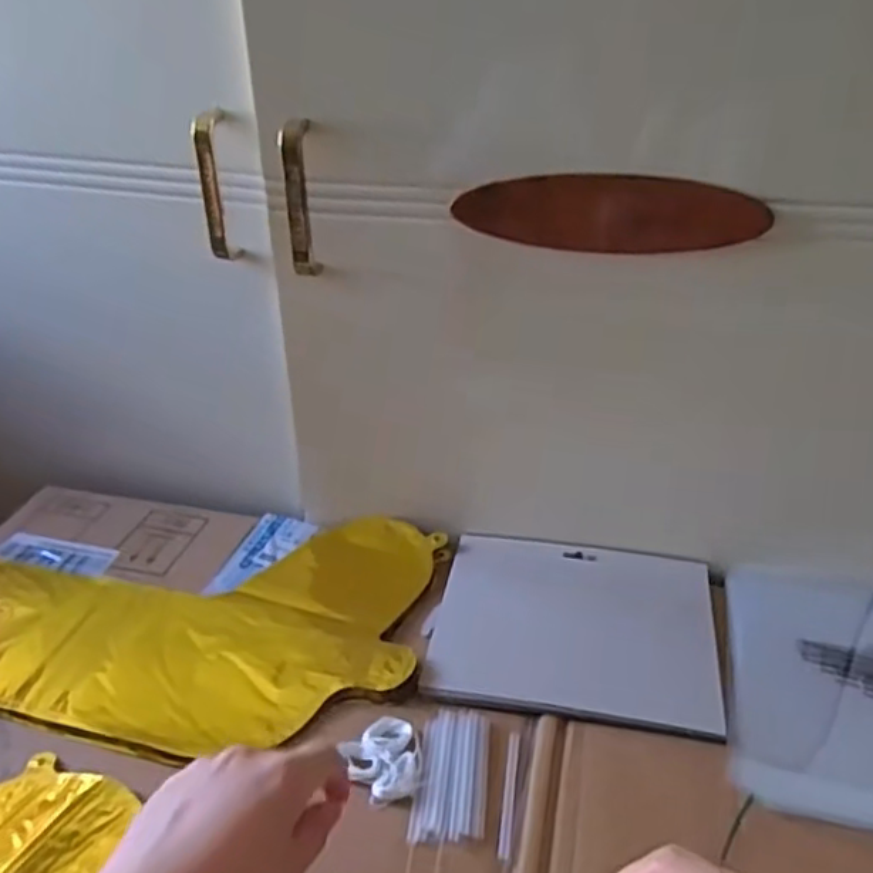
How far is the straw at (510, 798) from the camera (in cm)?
47.2
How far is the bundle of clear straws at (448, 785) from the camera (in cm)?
48.1
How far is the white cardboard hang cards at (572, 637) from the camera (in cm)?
57.5
